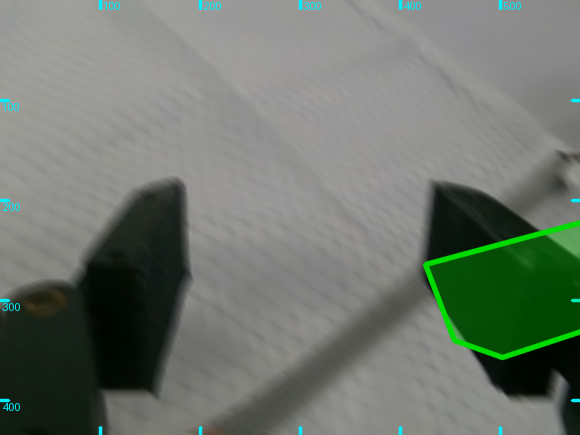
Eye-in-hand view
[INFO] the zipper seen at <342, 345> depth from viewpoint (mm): 164
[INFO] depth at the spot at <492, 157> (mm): 244
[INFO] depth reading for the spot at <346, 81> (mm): 249
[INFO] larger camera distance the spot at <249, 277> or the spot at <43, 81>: spot at <43, 81>
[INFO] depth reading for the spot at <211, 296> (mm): 161
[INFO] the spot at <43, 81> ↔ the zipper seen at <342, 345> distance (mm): 169
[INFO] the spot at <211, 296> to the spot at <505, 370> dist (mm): 104
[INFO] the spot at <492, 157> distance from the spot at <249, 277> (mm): 152
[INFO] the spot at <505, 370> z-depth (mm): 80
